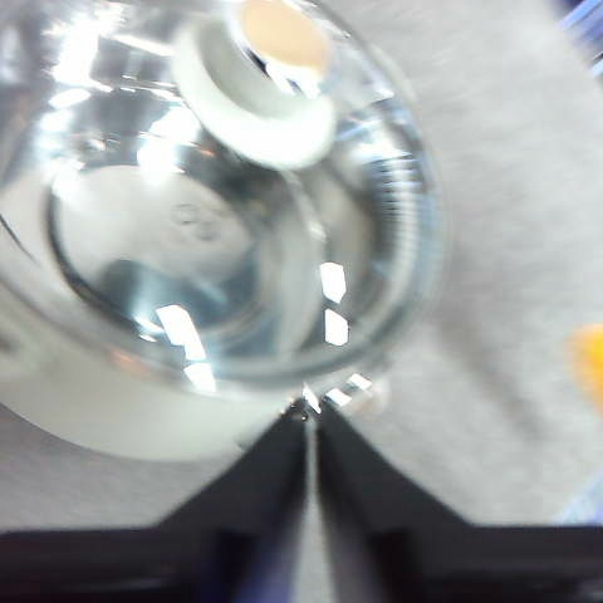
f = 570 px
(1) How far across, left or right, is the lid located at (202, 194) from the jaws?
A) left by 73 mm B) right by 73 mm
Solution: A
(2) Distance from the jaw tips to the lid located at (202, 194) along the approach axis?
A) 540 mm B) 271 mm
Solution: B
